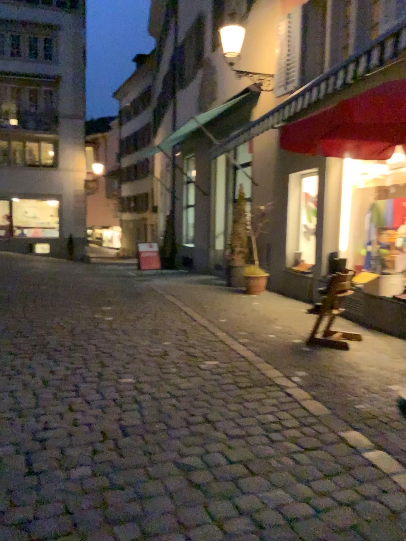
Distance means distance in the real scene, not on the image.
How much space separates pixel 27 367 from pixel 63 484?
184 cm

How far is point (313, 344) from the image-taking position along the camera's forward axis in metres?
4.67

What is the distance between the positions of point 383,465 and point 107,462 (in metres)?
1.48

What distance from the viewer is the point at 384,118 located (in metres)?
2.31

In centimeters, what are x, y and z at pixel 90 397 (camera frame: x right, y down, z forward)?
(-81, 96, 328)

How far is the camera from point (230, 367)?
4.05 m

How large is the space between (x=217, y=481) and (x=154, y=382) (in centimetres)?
147

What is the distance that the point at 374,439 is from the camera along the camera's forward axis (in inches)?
107

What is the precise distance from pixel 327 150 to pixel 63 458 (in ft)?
9.83

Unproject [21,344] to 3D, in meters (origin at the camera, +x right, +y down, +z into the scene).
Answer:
(-1.81, 0.80, 4.51)

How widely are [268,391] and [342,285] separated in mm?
1709

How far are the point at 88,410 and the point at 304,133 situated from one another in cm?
233

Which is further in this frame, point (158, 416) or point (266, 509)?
point (158, 416)

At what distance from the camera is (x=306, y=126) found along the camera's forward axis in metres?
2.89

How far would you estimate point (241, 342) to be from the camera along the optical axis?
15.9 feet

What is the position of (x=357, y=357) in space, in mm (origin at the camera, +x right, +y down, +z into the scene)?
(1457, 869, 4242)

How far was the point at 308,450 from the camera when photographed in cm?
259

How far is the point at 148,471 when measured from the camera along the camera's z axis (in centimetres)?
233

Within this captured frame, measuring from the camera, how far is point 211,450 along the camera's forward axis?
2562mm
